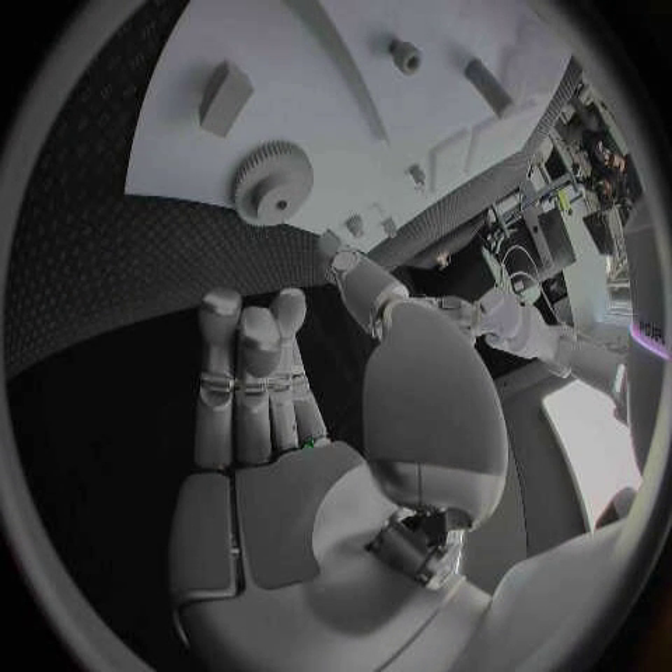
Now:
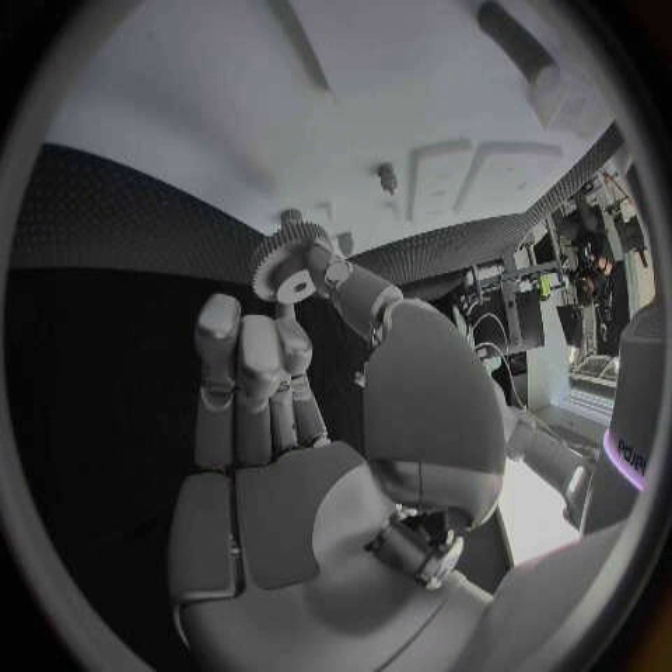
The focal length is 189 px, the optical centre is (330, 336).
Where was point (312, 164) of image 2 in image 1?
[369, 181]
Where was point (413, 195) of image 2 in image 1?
[434, 176]
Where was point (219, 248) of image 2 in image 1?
[294, 261]
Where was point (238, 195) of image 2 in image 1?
[319, 216]
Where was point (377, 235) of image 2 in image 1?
[410, 212]
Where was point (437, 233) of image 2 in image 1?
[454, 193]
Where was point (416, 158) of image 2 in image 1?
[434, 154]
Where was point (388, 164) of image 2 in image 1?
[416, 165]
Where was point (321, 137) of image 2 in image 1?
[375, 164]
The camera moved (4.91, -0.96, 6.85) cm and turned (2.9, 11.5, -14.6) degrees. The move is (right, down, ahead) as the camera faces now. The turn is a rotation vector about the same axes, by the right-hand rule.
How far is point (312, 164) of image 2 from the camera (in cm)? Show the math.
Match in image 1: (369, 181)
Lens distortion: too large to triangulate
Depth by eye ≈ 11.9 cm
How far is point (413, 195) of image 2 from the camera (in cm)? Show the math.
Match in image 1: (434, 176)
Lens distortion: too large to triangulate
Depth by eye ≈ 16.1 cm
